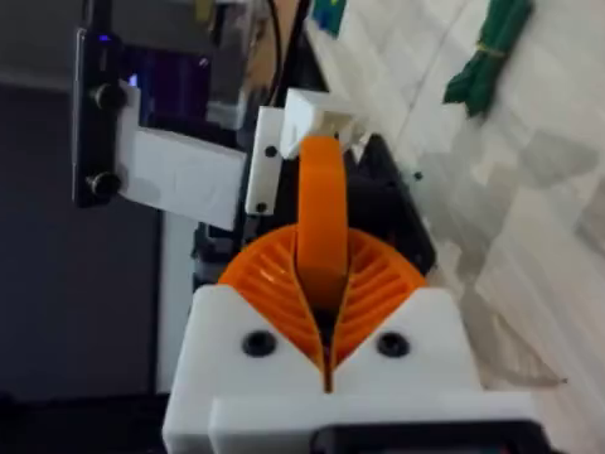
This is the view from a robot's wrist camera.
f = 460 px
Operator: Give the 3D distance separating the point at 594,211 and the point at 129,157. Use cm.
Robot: roughly 31.4 cm
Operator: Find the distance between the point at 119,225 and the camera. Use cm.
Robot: Roughly 173.8 cm from the viewpoint.
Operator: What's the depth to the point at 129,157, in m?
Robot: Close to 0.340 m.
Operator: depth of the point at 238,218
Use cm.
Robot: I'd estimate 32.4 cm.
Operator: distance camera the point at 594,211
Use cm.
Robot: Estimated at 27.6 cm.
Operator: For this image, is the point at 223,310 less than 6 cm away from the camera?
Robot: no
